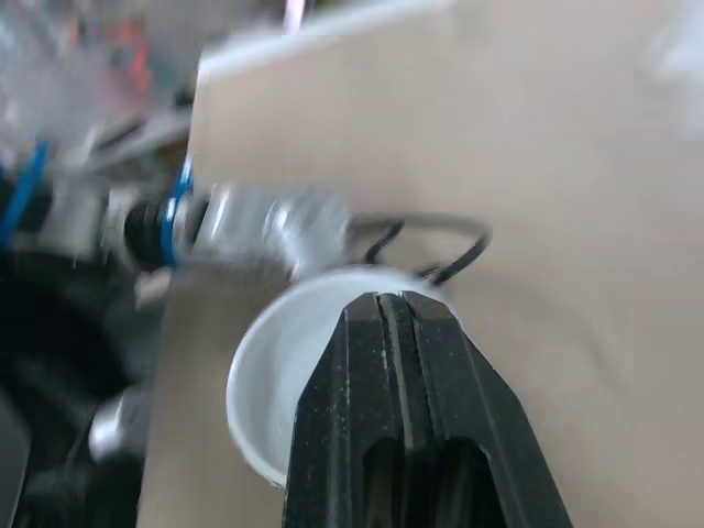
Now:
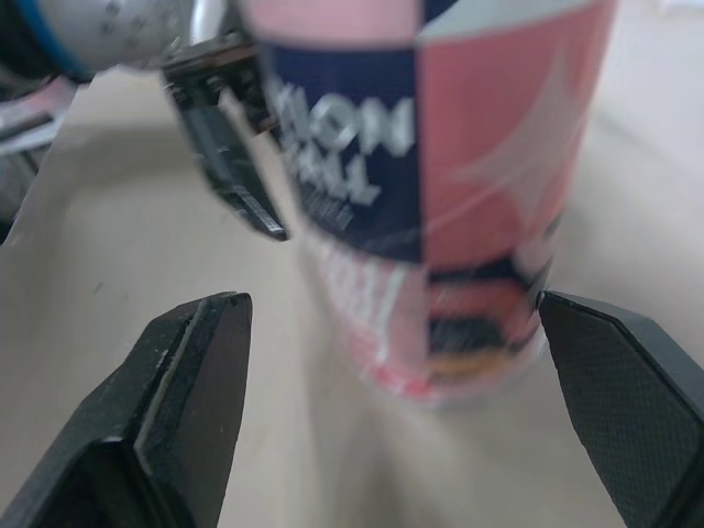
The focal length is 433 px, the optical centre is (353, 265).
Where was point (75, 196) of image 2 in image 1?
[207, 321]
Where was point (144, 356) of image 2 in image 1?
on the gripper
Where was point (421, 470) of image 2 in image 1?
out of view
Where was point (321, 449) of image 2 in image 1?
out of view
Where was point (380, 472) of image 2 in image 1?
out of view
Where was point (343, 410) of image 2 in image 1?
out of view
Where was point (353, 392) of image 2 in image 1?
out of view
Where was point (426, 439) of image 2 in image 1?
out of view
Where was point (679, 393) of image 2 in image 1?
on the gripper
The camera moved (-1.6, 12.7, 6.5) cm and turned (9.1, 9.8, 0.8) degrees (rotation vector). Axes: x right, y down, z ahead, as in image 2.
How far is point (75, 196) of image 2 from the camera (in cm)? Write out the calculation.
Match in image 1: (207, 321)
Lens distortion: small
With the camera's turn undone = (207, 321) rotated by (-9.1, -9.8, -0.8) degrees = (113, 404)
Disparity in y = 404 - 196 = 208 px
Pixels from centre = 404 - 265 = 139 px
Depth = (focal length * move down - pixels from centre * move ahead) / disparity = (433 * 12.7 - 139 * 6.5) / 208 = (5499.1 - 903.5) / 208 = 4595.6 / 208 = 22.1 cm
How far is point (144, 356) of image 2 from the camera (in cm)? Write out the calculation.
Match in image 1: it moves with the camera, so can't triangulate
Depth: about 6.6 cm
